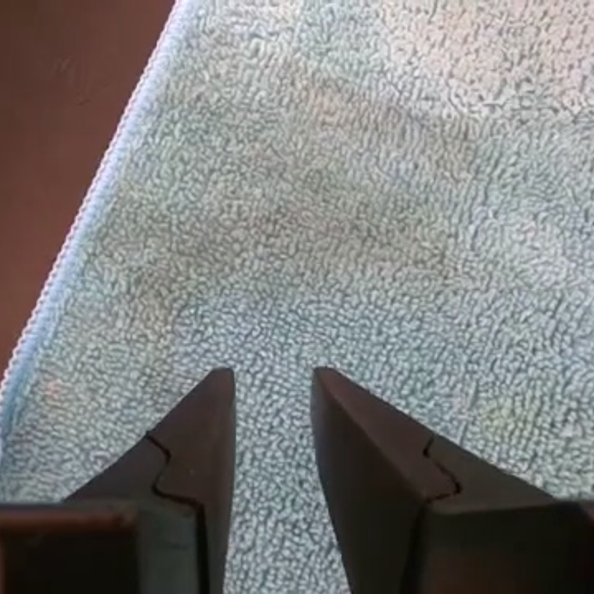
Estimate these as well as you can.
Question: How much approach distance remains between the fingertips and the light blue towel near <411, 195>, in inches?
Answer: 1.8

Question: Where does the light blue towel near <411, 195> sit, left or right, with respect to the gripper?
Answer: right

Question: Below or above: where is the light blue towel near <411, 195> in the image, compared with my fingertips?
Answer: above

